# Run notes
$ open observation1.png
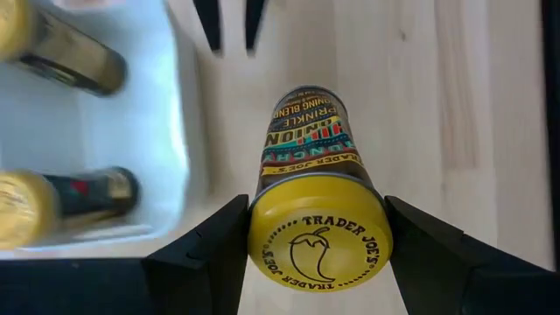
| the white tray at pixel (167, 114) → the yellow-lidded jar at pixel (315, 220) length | 24 cm |
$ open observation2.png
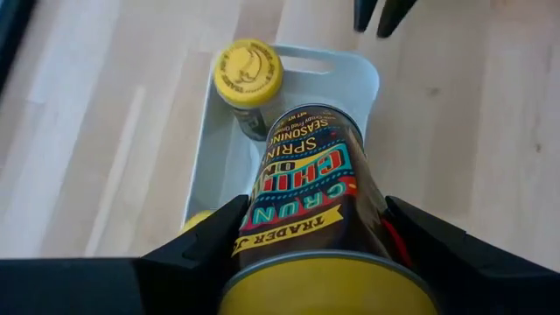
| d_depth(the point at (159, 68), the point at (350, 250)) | 26 cm |
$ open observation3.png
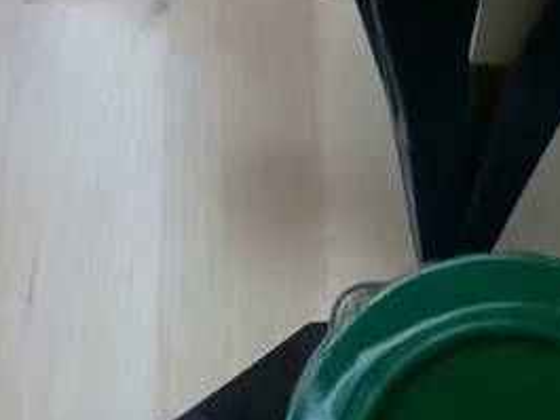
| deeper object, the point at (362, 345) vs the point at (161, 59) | the point at (161, 59) |
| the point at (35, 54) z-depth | 24 cm |
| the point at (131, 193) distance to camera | 22 cm |
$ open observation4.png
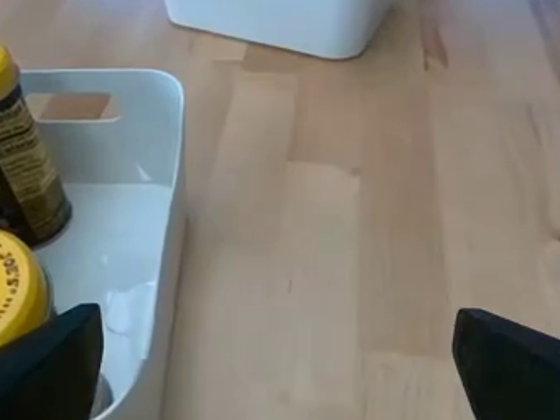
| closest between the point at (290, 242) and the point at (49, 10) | the point at (290, 242) |
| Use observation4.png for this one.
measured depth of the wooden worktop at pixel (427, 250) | 31 cm |
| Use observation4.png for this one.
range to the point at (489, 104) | 40 cm |
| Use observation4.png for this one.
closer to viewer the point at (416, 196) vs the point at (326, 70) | the point at (416, 196) |
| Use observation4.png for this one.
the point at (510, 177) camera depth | 35 cm |
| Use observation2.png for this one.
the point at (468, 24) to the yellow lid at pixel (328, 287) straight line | 38 cm |
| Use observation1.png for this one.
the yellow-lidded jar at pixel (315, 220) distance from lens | 8 cm |
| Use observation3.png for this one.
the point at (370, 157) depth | 21 cm |
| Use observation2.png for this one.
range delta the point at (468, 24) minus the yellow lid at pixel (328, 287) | 27 cm |
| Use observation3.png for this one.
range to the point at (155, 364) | 20 cm |
